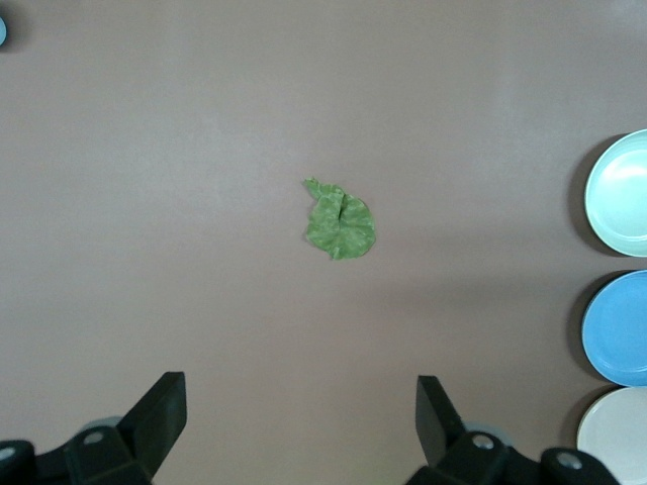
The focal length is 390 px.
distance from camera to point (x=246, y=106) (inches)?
24.2

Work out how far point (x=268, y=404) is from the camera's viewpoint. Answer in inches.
26.6

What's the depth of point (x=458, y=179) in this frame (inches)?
24.6

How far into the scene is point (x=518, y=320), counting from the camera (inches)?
25.7

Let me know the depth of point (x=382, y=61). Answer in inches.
23.7

